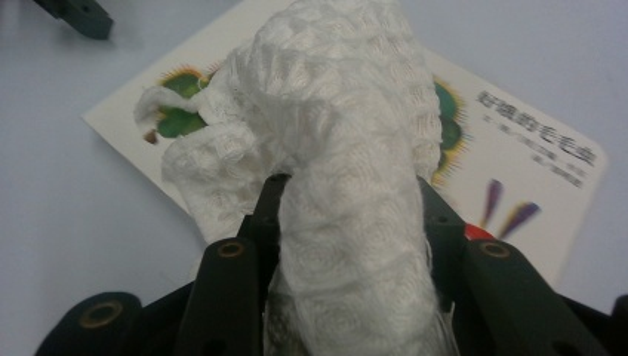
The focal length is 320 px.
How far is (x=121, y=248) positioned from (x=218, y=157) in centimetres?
6.0

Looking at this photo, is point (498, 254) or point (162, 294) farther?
point (162, 294)

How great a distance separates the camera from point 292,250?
6.8cm

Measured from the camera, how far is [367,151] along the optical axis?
0.226ft

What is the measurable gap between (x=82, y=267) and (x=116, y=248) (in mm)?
13

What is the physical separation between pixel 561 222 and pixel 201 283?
12.5 centimetres

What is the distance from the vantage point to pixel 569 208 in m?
0.12

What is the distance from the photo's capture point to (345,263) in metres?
0.06

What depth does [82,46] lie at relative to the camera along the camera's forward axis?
17.2cm

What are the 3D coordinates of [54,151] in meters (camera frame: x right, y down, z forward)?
(-0.115, -0.012, 0.142)

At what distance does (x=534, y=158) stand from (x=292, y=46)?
0.11 m

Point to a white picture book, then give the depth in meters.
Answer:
(519,171), 0.125 meters

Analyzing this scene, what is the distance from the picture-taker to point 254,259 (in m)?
0.07

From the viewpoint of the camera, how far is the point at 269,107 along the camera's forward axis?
0.294ft

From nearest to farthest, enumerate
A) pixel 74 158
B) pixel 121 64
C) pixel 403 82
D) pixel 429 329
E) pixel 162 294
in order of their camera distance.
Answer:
pixel 429 329 < pixel 403 82 < pixel 162 294 < pixel 74 158 < pixel 121 64

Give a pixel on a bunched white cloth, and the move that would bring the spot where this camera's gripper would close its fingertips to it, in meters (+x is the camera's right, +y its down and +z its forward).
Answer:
[331,148], offset (-0.005, -0.013, -0.042)

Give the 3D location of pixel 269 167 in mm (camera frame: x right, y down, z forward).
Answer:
(-14, -3, 100)

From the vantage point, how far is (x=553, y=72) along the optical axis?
0.541ft

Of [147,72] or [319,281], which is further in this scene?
[147,72]
